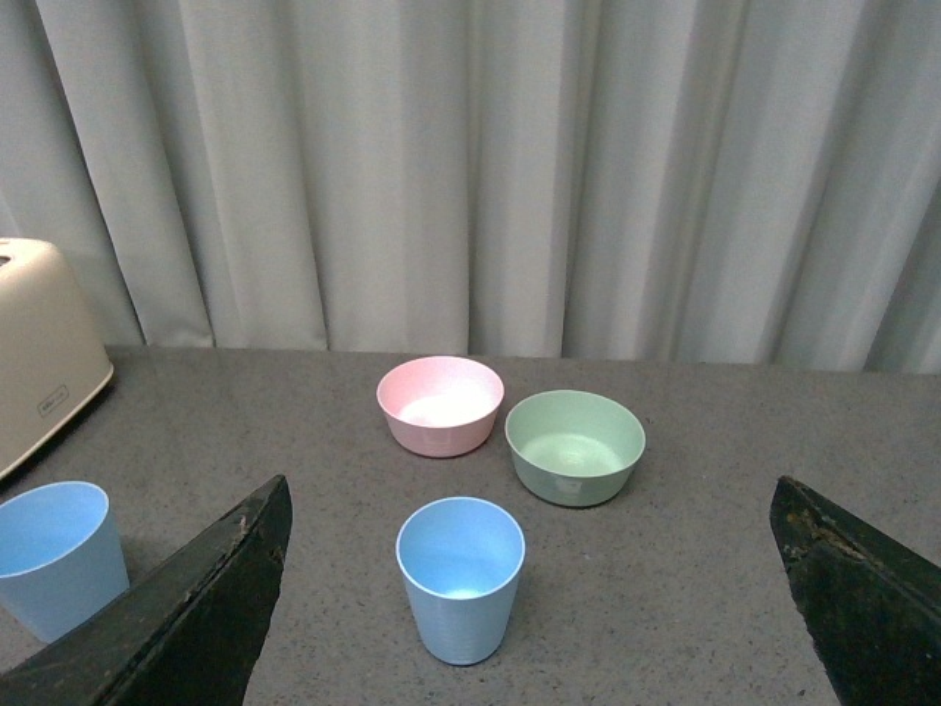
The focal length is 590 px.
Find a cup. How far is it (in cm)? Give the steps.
Position in the image: (462, 544)
Endpoints: (447, 499), (490, 655)
Apparent span = sqrt((490 - 447)^2 + (655 - 499)^2) = 162 px
Real span: about 9.8 cm
Depth = focal length * real span / apparent span = 590 * 9.8 / 162 = 35.7 cm
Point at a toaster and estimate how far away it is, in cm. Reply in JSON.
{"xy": [56, 366], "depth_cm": 55.0}
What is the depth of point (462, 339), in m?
0.708
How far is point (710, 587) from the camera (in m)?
0.417
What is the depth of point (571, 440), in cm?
55.4
